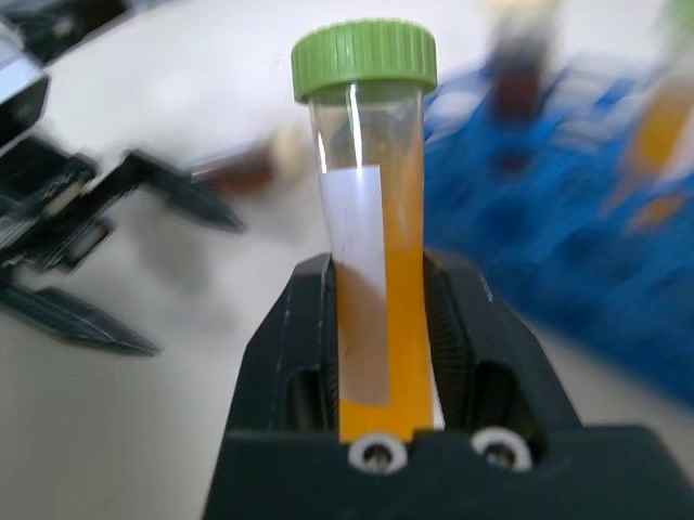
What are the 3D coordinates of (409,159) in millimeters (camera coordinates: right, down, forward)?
(15, -22, 94)

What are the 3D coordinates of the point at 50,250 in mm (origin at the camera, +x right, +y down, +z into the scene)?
(-132, -4, 193)

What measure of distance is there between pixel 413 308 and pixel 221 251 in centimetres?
17.8

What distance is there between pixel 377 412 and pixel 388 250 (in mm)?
40

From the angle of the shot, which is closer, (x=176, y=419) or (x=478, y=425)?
(x=478, y=425)

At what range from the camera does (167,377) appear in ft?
0.698

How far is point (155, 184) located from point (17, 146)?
2.31 inches

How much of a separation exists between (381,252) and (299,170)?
0.197m

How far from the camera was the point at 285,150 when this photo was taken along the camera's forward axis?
0.876ft

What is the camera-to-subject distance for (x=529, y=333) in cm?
7.2

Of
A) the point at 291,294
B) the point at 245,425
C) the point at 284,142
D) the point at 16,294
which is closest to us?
the point at 245,425

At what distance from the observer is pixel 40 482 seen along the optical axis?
19.8 cm

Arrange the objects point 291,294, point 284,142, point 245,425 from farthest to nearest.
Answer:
point 284,142 > point 291,294 > point 245,425

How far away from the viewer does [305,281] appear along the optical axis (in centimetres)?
8.9

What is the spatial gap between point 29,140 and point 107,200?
4.3cm

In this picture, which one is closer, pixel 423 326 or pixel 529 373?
pixel 529 373

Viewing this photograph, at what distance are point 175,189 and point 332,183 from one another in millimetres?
144

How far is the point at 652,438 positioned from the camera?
0.055 metres

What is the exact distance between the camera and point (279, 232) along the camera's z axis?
253mm

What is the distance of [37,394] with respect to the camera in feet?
0.742

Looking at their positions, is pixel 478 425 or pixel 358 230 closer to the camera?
pixel 478 425

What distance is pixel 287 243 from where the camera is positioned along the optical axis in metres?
0.247

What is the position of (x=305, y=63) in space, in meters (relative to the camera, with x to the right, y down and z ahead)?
(-0.008, -0.041, 0.089)
